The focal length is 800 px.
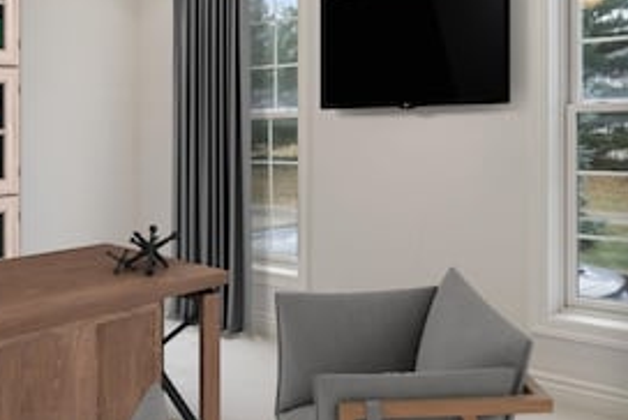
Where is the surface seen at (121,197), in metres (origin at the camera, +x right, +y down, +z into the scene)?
(-1.33, -0.09, 5.40)

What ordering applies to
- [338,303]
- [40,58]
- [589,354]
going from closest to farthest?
[338,303] → [589,354] → [40,58]

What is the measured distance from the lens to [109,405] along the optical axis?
2.72 metres

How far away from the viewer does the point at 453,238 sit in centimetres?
404

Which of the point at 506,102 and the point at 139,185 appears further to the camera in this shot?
the point at 139,185

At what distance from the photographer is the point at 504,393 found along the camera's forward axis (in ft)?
7.04

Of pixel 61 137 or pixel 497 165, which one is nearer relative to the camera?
pixel 497 165

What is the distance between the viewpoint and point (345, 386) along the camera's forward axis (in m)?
2.08

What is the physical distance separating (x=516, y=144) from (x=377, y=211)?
0.83 m

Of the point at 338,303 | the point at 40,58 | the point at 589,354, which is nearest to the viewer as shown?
the point at 338,303

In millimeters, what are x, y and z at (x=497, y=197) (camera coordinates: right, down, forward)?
(843, -71, 3885)

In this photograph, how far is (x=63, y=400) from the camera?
2.57 meters

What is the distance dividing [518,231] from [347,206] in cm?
96

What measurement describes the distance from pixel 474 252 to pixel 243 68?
1.71 m

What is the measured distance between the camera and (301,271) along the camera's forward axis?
463 cm

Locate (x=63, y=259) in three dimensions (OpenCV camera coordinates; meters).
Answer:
(-1.00, 0.20, 3.13)

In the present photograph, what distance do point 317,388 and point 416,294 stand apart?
0.77m

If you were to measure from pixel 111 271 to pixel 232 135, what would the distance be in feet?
6.42

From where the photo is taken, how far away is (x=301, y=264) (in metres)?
4.62

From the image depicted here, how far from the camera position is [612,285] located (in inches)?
148

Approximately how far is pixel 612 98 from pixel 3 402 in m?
2.79

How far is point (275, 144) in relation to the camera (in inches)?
191

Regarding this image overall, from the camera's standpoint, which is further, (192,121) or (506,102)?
(192,121)
